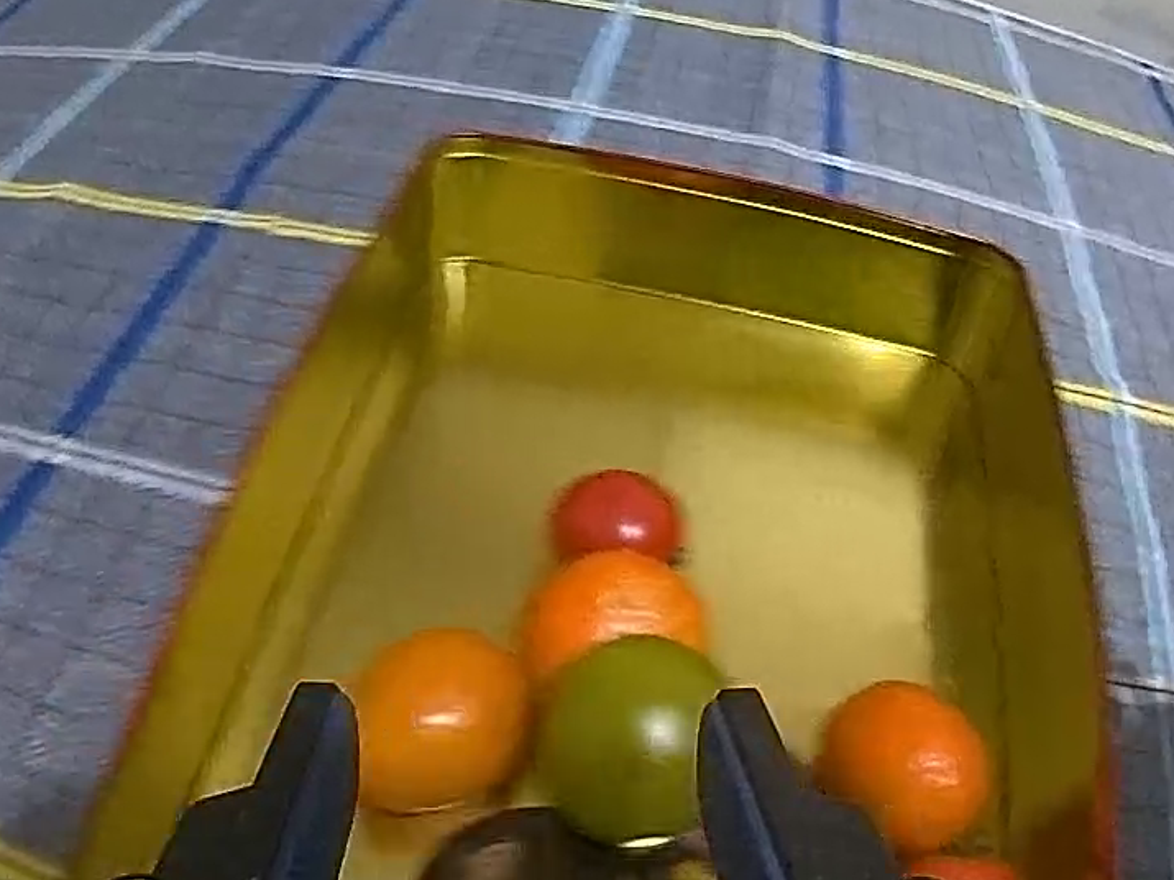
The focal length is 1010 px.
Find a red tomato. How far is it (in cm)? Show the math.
Location: (613, 511)
Endpoints: (550, 515), (680, 515)
Apparent size = 680 - 550 = 130 px
True size ≈ 2.9 cm
Distance from the camera = focal length × true size / apparent size = 1010 × 2.9 / 130 = 22.5 cm
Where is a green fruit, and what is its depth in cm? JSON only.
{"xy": [621, 711], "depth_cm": 16.1}
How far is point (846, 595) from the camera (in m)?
0.244
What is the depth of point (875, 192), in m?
0.366
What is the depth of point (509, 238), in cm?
30.4
